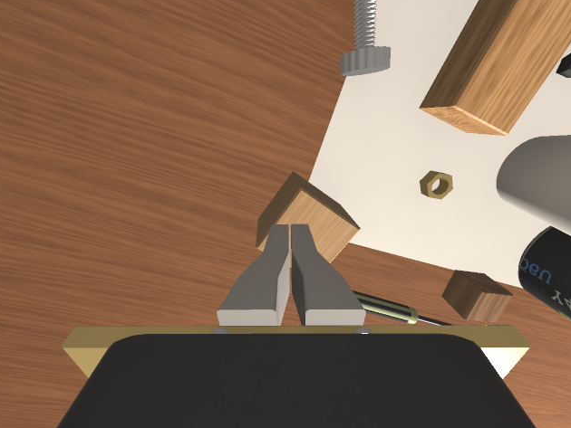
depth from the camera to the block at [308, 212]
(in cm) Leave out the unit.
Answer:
12.0
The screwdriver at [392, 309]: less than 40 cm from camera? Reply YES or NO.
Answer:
YES
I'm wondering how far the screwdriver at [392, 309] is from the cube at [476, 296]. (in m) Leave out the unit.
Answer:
0.056
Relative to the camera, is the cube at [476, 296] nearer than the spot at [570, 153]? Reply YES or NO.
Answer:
NO
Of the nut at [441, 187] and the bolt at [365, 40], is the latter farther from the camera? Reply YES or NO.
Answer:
NO
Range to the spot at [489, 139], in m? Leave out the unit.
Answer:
0.153
